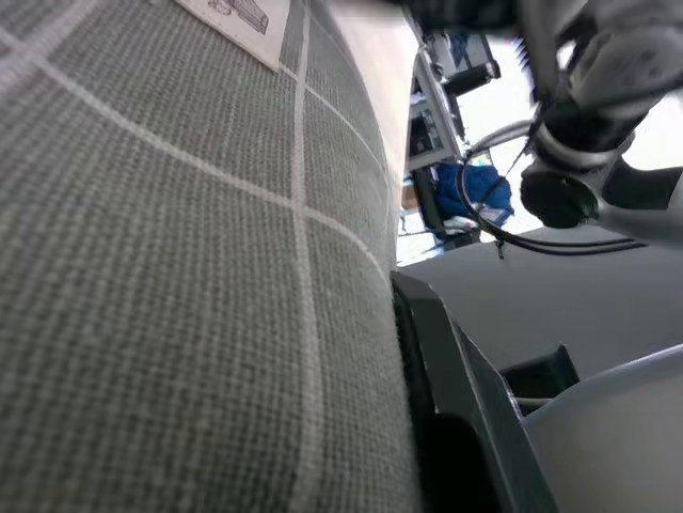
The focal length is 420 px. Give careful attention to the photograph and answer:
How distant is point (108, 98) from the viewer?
6.0cm

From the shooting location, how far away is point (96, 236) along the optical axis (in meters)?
0.053

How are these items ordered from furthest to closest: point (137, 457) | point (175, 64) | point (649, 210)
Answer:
point (649, 210)
point (175, 64)
point (137, 457)

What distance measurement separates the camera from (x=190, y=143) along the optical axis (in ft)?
0.209

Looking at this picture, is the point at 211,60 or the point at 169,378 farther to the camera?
the point at 211,60

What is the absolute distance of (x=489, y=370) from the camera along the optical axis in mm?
70

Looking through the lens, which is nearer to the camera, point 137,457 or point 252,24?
point 137,457

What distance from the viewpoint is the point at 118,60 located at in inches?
2.50

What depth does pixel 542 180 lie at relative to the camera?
323 mm

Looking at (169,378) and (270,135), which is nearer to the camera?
(169,378)

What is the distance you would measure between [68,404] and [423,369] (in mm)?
44

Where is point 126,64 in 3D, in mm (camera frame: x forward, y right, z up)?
(64, -33, 30)

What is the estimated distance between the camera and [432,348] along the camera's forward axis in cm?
6.2

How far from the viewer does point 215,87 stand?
71 millimetres

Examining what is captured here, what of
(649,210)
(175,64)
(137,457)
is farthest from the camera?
(649,210)

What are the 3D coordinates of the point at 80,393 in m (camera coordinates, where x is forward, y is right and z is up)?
(0.044, -0.028, -0.014)

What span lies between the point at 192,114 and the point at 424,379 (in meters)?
0.054

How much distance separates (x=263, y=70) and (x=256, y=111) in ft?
0.041

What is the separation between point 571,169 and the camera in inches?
12.20

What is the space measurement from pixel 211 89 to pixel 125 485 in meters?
0.059

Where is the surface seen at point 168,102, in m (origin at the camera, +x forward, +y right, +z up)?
(0.065, -0.027, 0.024)

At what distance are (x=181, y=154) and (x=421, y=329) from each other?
4.4 centimetres

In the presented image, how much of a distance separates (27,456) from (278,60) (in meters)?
0.077
